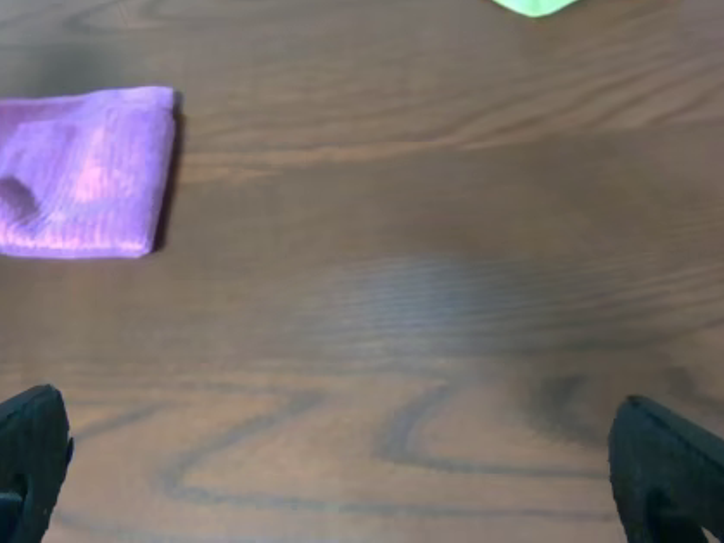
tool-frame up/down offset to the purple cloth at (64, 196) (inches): 3.6 down
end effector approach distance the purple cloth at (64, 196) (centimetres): 34.7
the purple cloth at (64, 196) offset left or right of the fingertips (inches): 8.6 left
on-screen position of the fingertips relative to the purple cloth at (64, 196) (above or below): below
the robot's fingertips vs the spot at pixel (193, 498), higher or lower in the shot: higher
